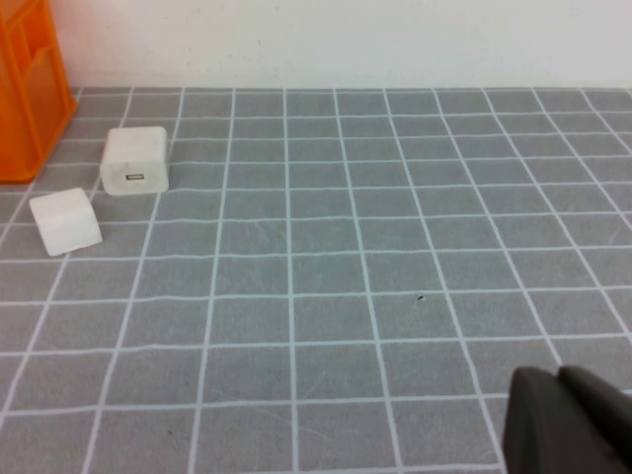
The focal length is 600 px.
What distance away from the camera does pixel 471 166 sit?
54.7cm

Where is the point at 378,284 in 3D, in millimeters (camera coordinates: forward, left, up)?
(420, -46, -25)

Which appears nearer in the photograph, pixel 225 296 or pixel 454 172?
pixel 225 296

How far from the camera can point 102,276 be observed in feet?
1.363

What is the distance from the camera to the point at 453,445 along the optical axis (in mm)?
329

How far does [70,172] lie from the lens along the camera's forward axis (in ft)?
1.681

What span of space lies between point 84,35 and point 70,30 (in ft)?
0.043

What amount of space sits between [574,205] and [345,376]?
27.3 centimetres

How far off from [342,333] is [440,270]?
9.9 cm

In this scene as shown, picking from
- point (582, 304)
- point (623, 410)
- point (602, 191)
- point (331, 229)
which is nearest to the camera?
point (623, 410)

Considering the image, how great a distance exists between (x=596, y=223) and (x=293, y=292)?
260 millimetres

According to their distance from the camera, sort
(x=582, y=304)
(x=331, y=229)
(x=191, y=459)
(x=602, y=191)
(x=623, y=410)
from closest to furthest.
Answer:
(x=623, y=410), (x=191, y=459), (x=582, y=304), (x=331, y=229), (x=602, y=191)

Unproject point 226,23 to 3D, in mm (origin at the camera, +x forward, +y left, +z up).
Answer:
(605, 87, 228)

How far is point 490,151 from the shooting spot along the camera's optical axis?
568mm

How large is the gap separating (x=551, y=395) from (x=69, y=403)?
11.80 inches

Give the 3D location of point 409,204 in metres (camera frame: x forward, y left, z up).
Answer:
(0.497, -0.079, 0.037)

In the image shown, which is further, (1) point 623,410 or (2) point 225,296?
(2) point 225,296

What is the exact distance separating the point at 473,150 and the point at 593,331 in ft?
0.745

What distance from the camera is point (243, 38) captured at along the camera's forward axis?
2.023 ft

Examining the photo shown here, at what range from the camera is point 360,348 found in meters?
0.376

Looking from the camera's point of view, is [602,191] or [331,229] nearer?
[331,229]

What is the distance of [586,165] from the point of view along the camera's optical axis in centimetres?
55.6

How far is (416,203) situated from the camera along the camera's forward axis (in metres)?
0.498
